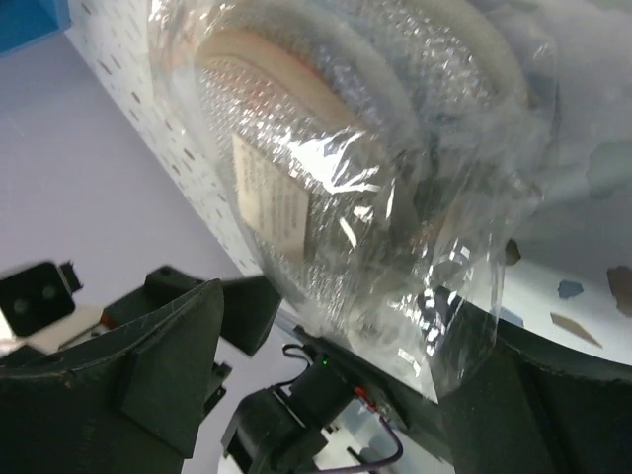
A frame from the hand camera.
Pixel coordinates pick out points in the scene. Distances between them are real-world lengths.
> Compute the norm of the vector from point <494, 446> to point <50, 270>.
It's about 28.0 centimetres.
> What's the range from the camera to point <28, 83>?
49.1 centimetres.
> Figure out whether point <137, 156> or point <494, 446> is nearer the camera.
Point <494, 446> is in front.
